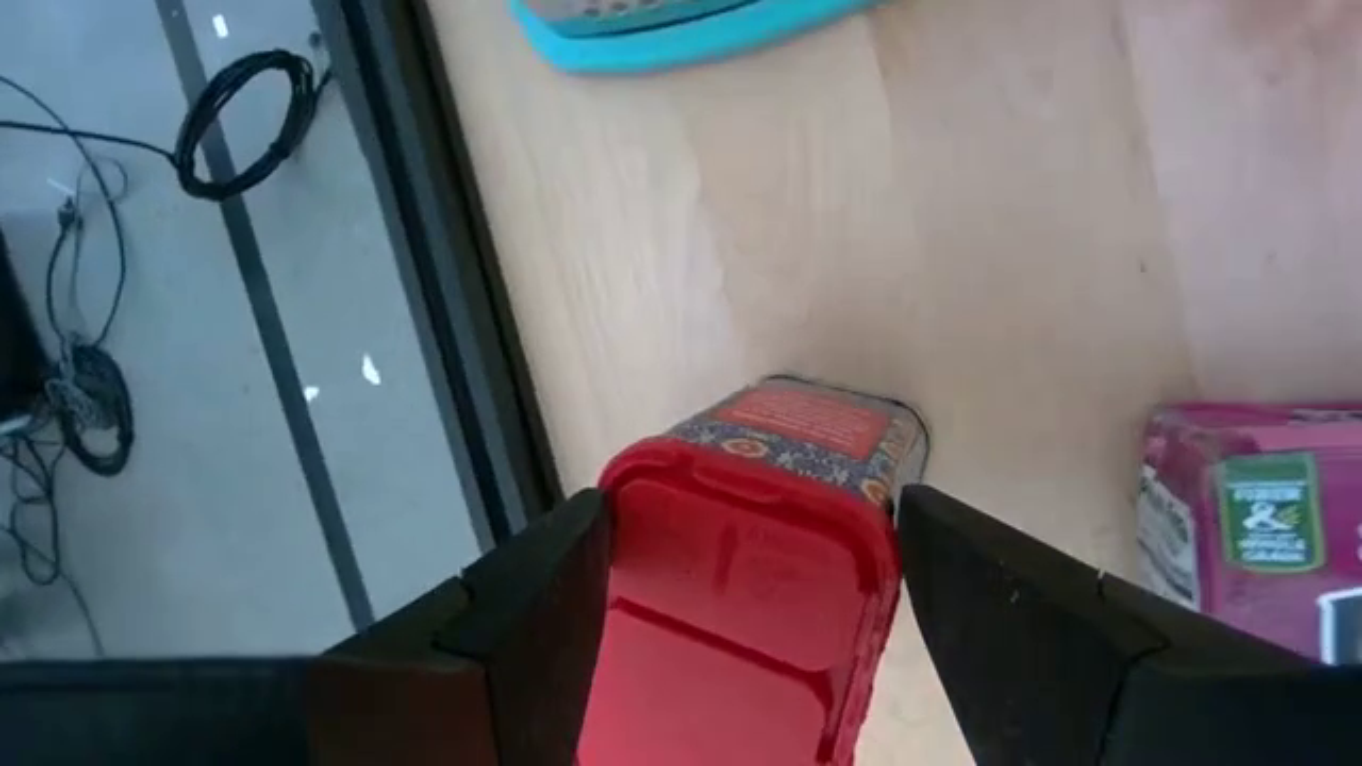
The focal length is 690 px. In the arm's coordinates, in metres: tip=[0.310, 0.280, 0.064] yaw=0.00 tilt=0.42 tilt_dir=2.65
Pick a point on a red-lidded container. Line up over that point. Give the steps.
Red-lidded container: pixel (754, 564)
Spot straight below the gripper: (750, 509)
Offset right in the picture ~ 0.004 m
Offset up in the picture ~ -0.004 m
Picture right, in the arm's axes = (cos(yaw), sin(yaw)) = (cos(0.00), sin(0.00)) = (1.000, 0.000)
Picture up, in the arm's axes = (-sin(yaw), cos(yaw)) = (0.000, 1.000)
Move = offset right * picture right + offset up * picture up = 0.004 * (1.000, 0.000) + (-0.004) * (0.000, 1.000) = (0.004, -0.004) m
Goal = tip + move = (0.310, 0.280) + (0.004, -0.004) = (0.314, 0.276) m
Distance to move = sqrt(0.004**2 + (-0.004)**2) = 0.006 m
Already lined up (within 0.02 m)? 0.006 < 0.02, so yes
